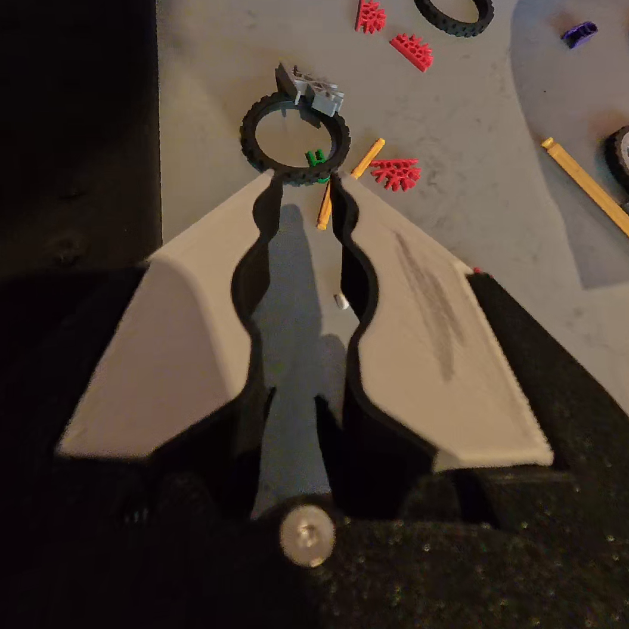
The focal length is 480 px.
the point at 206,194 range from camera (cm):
18
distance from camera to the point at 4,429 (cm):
7
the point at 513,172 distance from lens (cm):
22
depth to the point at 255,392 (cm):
7
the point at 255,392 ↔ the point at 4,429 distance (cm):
3
